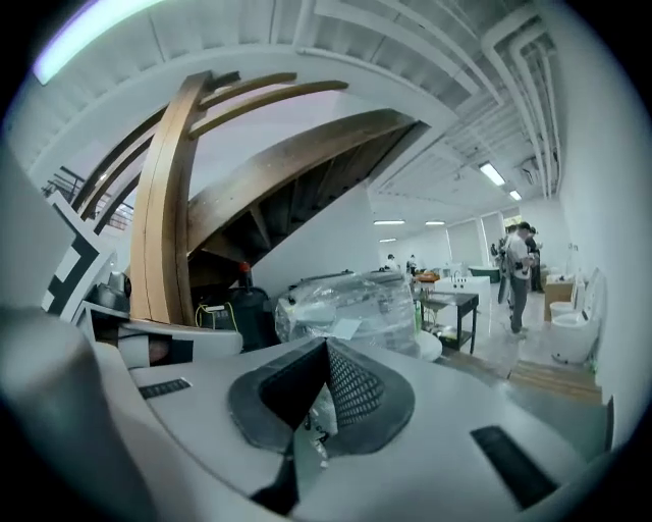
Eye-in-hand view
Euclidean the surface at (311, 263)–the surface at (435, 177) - 266.8 cm
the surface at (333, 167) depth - 96.6 cm
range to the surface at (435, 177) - 223.5 cm
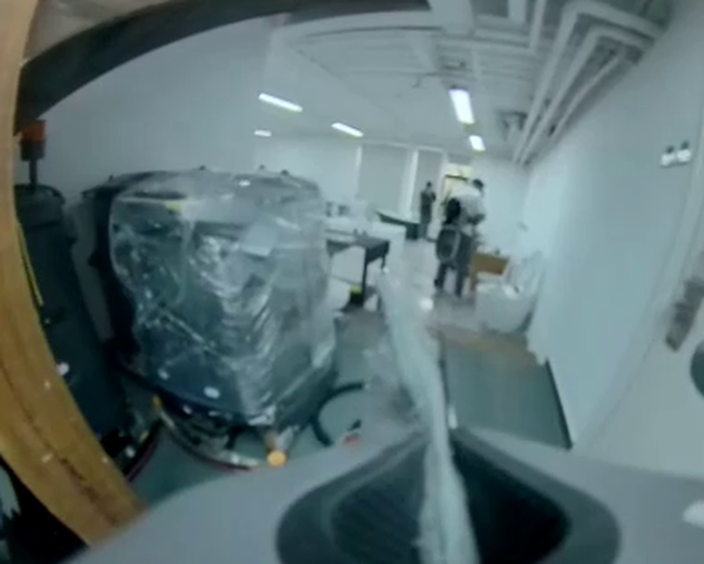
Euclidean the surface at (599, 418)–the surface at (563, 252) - 160.5 cm
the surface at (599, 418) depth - 73.0 cm
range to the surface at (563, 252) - 184.8 cm
